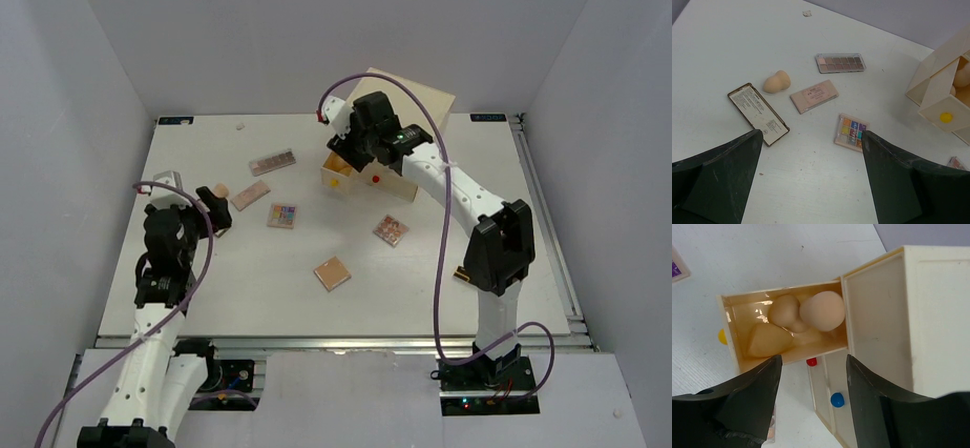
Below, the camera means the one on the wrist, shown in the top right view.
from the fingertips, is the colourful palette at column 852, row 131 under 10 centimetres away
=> No
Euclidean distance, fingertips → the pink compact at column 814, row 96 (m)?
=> About 0.254 metres
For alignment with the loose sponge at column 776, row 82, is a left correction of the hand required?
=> Yes
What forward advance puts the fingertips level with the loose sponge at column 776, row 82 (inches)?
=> About 7.6 inches
